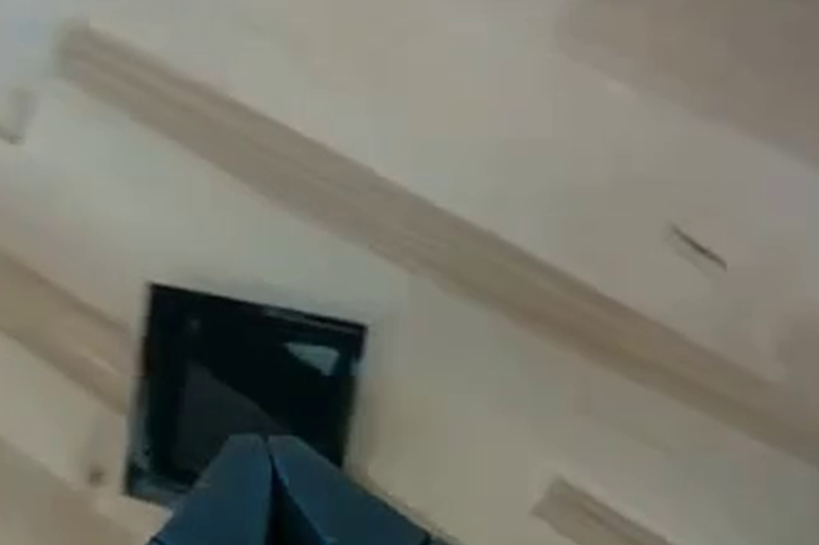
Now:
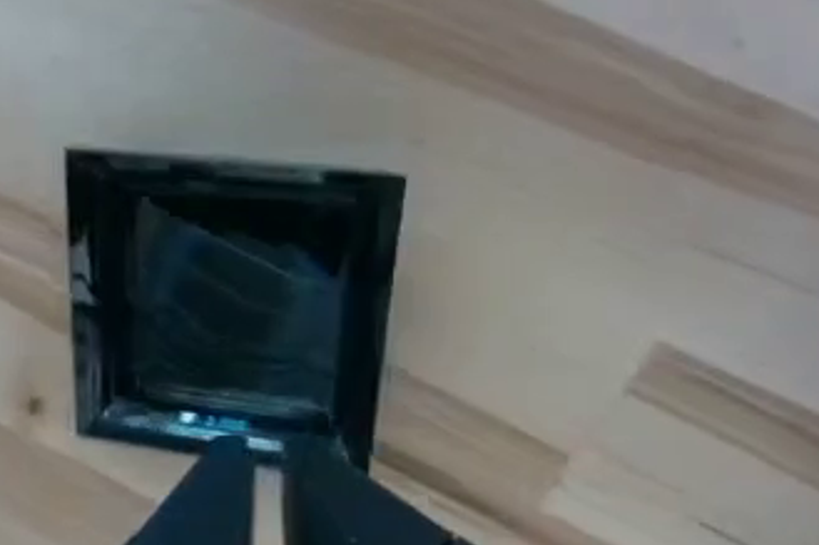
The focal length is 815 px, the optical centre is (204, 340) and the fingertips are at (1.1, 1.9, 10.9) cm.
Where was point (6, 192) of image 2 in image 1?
[104, 311]
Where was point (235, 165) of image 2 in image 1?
[258, 306]
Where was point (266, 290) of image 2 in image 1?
[271, 399]
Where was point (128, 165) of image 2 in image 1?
[188, 298]
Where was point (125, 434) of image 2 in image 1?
[155, 494]
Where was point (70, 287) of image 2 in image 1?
[137, 384]
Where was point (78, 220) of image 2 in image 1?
[150, 335]
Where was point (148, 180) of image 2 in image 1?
[199, 310]
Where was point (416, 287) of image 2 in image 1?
[378, 414]
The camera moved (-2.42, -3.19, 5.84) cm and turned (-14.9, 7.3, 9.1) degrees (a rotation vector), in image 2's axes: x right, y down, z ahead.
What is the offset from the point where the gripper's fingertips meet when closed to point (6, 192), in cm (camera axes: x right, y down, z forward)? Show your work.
In image 1: (104, 311)
Lens distortion: small
Corrected for the turn = (104, 311) rotated by (14.9, -7.3, -9.1) degrees = (-32, 115)
Disparity in y = 115 - 192 = -77 px
Pixels from centre = 115 - 340 = -225 px
Depth = (focal length * move down - pixels from centre * move ahead) / disparity = (815 * (-3.19) - (-225) * 5.84) / (-77) = (-2599.85 - (-1314)) / (-77) = -1285.85 / (-77) = 16.7 cm
Right of the camera = (x - centre x) * depth / focal length = (6 - 204) * 16.7 / 815 = -4.1 cm
Down from the camera = (y - centre y) * depth / focal length = (192 - 340) * 16.7 / 815 = -3.0 cm
Offset = (right, down, depth) - fingertips = (-4.1, -3.0, 16.7) - (1.1, 1.9, 10.9) = (-5.2, -4.9, 5.8) cm
Would closing now pinch that exact spot? no
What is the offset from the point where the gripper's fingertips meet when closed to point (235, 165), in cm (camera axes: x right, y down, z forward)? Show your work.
In image 1: (258, 306)
Lens distortion: small
Corrected for the turn = (258, 306) rotated by (14.9, -7.3, -9.1) degrees = (130, 87)
Disparity in x = 130 - 235 = -105 px
Pixels from centre = 130 - 204 = -74 px
Depth = (focal length * move right - pixels from centre * move ahead) / disparity = (815 * (-2.42) - (-74) * 5.84) / (-105) = (-1972.3 - (-432.16)) / (-105) = -1540.14 / (-105) = 14.7 cm
Right of the camera = (x - centre x) * depth / focal length = (235 - 204) * 14.7 / 815 = 0.6 cm
Down from the camera = (y - centre y) * depth / focal length = (165 - 340) * 14.7 / 815 = -3.2 cm
Offset = (right, down, depth) - fingertips = (0.6, -3.2, 14.7) - (1.1, 1.9, 10.9) = (-0.5, -5.1, 3.8) cm
Would closing now pinch that exact spot? no
